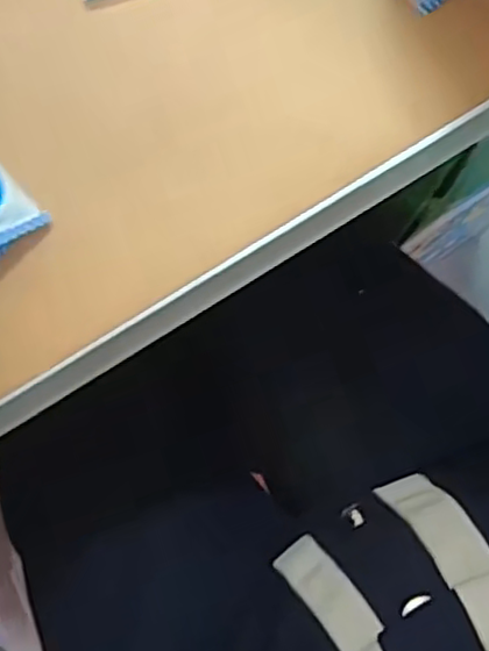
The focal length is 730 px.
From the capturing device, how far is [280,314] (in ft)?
1.80

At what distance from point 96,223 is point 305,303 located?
0.26 m

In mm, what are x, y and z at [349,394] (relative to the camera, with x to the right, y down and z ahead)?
(77, 50, 533)

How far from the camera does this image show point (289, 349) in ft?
1.79

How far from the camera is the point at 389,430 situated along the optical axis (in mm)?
521

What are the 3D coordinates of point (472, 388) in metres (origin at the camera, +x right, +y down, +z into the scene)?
(0.159, 0.044, 0.508)

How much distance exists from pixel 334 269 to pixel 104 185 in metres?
0.26

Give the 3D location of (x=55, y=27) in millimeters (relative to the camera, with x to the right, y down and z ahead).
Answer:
(-85, -134, 327)

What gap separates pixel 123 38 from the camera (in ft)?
1.07

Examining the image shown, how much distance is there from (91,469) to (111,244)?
9.26 inches

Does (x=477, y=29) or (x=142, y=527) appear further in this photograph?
(x=142, y=527)

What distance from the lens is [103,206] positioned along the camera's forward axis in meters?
0.32

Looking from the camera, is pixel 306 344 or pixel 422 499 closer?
pixel 422 499

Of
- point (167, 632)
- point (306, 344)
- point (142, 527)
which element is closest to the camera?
point (167, 632)

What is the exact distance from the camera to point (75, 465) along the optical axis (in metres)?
0.50

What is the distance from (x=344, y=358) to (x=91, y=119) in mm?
284

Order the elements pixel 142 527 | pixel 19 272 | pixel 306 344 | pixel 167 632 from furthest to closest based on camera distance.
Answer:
pixel 306 344 > pixel 142 527 > pixel 167 632 > pixel 19 272

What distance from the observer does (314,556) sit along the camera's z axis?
360mm

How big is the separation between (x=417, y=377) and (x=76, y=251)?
0.30m

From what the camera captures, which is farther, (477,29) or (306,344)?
(306,344)

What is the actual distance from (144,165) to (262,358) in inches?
9.98

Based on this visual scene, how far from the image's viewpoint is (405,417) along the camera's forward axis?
520 millimetres

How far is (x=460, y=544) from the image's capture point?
0.33m
